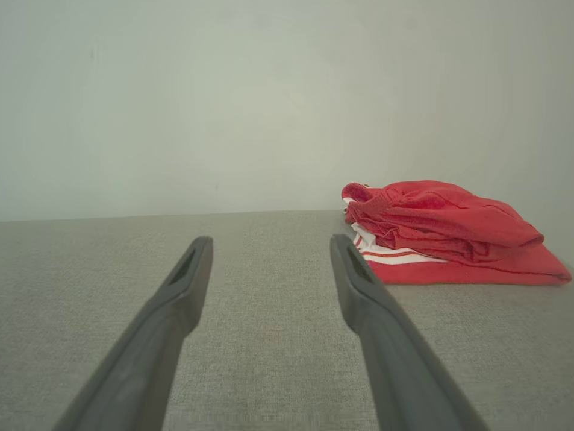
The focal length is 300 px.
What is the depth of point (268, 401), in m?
0.189
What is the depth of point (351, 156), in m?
0.591
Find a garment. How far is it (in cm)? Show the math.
Pixel: (424, 217)
Edges: (456, 186), (456, 282)
Size in pixels = 282 - 186 = 96 px
Actual size ~ 10.2 cm
Depth = focal length * actual size / size in pixels = 300 * 10.2 / 96 = 31.9 cm
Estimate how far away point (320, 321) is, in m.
0.245
